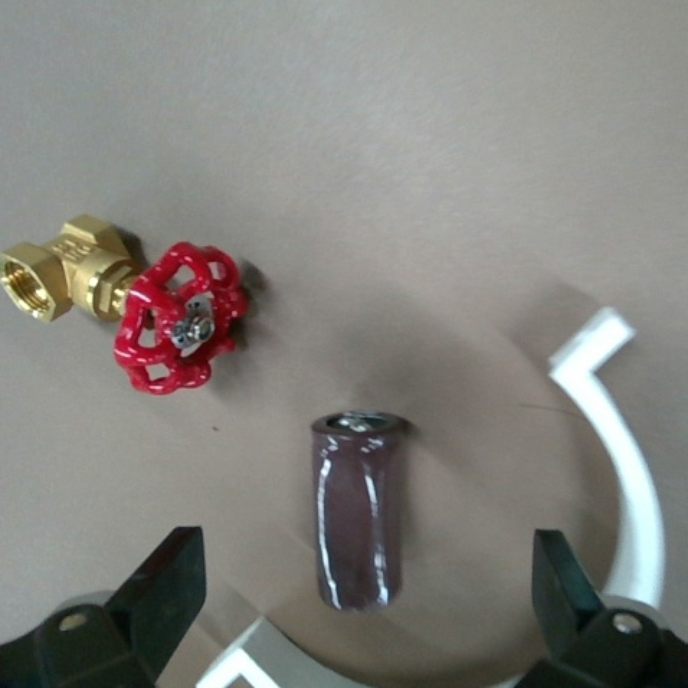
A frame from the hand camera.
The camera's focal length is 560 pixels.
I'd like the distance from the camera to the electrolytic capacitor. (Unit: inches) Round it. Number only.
7
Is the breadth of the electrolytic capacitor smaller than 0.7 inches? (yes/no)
no
